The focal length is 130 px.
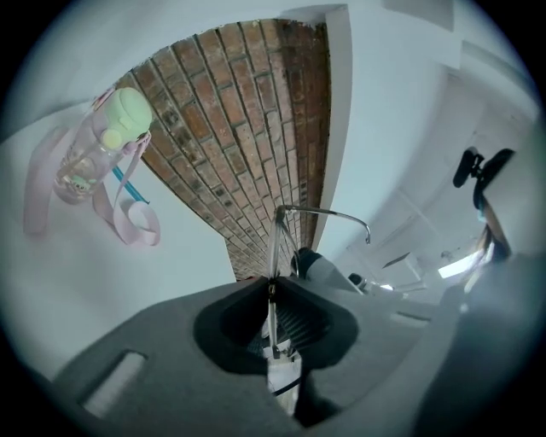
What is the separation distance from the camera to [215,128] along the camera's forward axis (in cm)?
34.0

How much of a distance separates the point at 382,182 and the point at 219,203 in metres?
1.18

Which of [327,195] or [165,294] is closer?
[165,294]

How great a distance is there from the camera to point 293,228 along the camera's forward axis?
114.5 cm

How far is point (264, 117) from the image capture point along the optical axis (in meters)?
0.38

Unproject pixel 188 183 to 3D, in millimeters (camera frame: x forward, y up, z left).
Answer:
(428, 126, 313)

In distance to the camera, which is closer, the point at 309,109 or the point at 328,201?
the point at 309,109

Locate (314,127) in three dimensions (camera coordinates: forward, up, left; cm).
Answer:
(49.1, 40.0, -18.7)

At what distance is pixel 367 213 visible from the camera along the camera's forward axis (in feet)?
4.24

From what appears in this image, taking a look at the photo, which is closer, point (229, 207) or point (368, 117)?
point (368, 117)

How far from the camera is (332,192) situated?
732 mm

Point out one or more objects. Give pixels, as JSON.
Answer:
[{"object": "glasses", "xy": [275, 243]}]

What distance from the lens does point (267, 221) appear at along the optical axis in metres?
0.87

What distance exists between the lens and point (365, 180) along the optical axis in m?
0.71

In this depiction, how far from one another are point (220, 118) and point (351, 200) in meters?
0.93

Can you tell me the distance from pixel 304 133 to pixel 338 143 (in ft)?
0.50

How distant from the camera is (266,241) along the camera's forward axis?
1080 mm

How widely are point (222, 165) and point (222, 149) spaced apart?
5.9 centimetres
